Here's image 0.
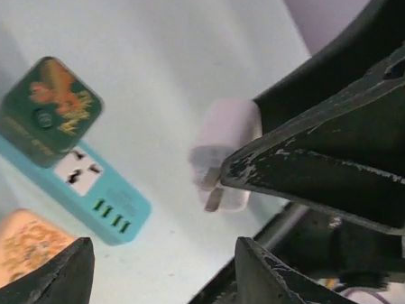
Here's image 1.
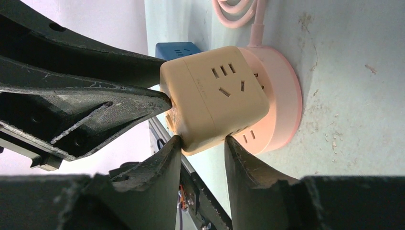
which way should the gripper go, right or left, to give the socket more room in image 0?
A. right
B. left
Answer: A
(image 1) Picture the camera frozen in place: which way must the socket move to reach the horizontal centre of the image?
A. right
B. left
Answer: B
